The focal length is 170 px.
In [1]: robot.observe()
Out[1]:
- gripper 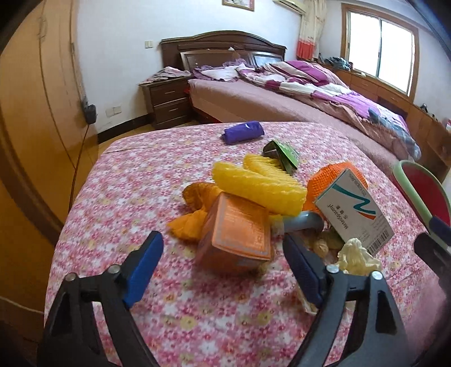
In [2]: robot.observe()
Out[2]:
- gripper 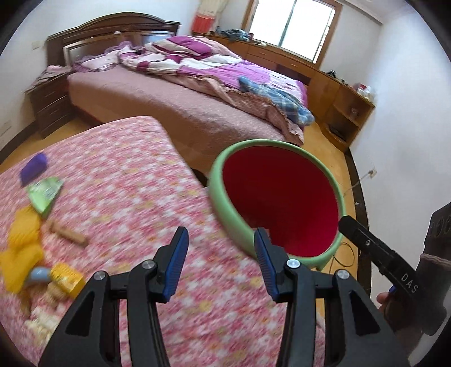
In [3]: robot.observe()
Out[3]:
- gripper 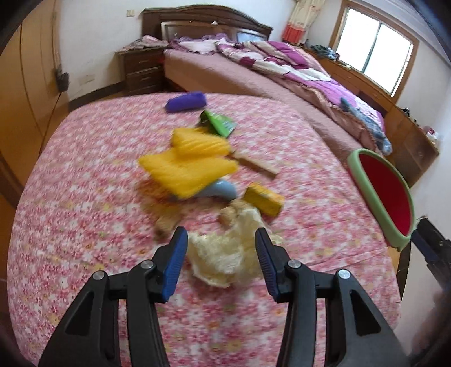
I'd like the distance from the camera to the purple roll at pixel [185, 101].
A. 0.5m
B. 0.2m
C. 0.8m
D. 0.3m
D
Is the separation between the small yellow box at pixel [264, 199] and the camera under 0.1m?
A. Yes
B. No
B
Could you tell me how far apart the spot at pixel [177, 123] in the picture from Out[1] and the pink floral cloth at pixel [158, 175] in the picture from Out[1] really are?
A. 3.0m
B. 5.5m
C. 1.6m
C
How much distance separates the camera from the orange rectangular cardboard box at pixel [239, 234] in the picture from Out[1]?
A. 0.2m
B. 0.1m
B
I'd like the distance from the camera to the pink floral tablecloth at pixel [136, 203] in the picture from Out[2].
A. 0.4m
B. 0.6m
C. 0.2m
C
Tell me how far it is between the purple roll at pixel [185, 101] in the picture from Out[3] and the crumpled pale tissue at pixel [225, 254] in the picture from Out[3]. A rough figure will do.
0.3m
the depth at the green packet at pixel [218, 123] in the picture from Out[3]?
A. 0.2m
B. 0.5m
A
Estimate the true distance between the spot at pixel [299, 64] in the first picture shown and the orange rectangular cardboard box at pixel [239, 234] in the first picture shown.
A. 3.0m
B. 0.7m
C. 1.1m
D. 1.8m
D
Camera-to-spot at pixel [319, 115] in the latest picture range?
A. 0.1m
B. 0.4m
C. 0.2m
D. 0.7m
D
